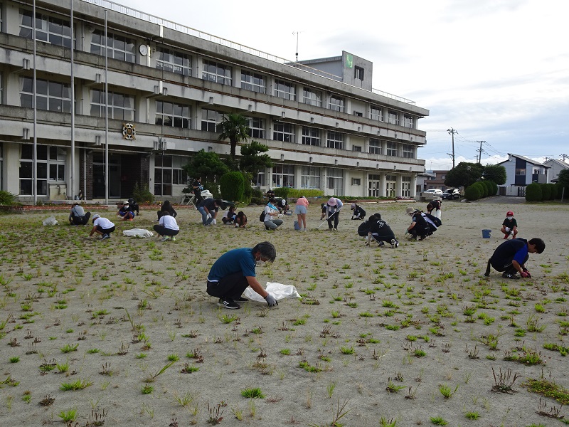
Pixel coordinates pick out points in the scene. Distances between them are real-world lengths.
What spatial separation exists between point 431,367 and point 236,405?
2.19 meters

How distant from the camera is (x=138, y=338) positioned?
248 inches

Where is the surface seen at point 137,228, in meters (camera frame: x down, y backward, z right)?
(0.56, -19.58, -5.60)

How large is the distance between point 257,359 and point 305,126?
5354 cm

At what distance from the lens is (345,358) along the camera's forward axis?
571cm

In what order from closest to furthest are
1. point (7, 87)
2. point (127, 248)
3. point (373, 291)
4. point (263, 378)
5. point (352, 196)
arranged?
point (263, 378) < point (373, 291) < point (127, 248) < point (7, 87) < point (352, 196)

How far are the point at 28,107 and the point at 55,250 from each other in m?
21.3

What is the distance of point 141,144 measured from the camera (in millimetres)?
38250

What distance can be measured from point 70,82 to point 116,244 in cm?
2397

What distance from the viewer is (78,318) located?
7.26 m

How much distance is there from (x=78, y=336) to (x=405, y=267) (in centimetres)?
775

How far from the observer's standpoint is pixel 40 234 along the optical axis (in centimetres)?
1714

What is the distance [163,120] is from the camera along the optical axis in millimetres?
42000

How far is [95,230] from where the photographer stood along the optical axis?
16094mm

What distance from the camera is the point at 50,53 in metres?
32.3

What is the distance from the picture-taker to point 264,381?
501 centimetres

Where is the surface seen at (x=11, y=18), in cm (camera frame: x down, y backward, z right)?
(-1209, -3178, -1693)

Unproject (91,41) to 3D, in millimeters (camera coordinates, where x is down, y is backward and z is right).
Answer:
(-12183, -36406, -13697)

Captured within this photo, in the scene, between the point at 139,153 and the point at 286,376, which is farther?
the point at 139,153

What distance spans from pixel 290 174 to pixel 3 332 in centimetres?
5027

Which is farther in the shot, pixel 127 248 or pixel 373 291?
pixel 127 248

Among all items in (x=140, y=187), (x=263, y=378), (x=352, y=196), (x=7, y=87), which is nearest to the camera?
(x=263, y=378)
